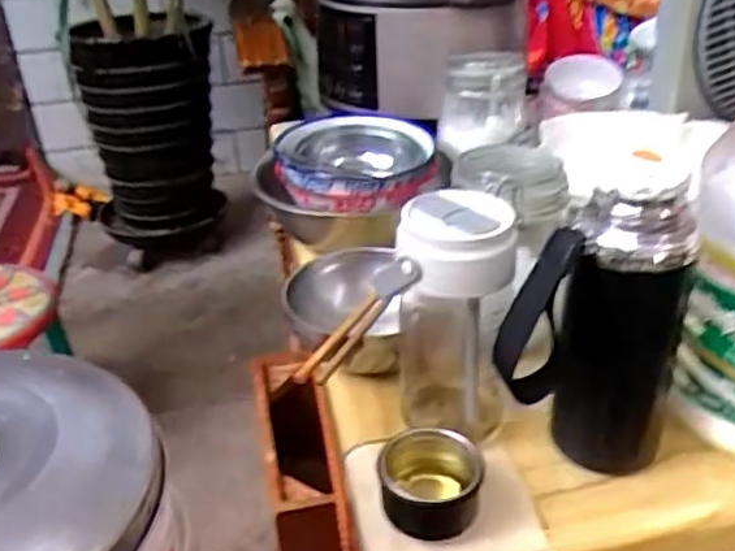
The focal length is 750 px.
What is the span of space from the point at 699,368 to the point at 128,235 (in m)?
1.752

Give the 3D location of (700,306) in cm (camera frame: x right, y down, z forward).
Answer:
(23.7, 2.2, 53.5)

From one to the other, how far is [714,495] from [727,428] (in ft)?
0.167

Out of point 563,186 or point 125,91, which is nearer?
point 563,186

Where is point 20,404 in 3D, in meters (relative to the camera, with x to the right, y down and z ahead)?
(-0.198, 0.074, 0.427)

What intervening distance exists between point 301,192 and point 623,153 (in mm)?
433

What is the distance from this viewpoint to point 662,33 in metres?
1.003

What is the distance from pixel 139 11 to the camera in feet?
5.623

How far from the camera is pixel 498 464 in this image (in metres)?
0.561

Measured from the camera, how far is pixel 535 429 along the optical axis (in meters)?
0.589

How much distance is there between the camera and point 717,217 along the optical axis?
1.583 feet

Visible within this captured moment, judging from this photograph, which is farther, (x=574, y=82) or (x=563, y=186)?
(x=574, y=82)

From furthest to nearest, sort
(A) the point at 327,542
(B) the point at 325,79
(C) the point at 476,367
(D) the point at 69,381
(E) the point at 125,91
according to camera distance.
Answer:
1. (E) the point at 125,91
2. (B) the point at 325,79
3. (A) the point at 327,542
4. (C) the point at 476,367
5. (D) the point at 69,381

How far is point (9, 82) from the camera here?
2428mm

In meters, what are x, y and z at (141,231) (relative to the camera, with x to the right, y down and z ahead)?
(-0.610, -0.117, 2.018)

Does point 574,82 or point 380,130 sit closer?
point 380,130

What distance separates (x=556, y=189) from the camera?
59.9 cm

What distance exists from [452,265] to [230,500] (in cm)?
82.1

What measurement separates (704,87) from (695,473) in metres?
0.549

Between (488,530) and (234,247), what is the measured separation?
5.313ft

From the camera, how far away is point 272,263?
206.6cm

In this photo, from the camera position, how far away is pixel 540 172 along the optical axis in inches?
23.72

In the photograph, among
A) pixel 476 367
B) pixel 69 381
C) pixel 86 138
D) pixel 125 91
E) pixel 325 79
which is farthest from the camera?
pixel 86 138
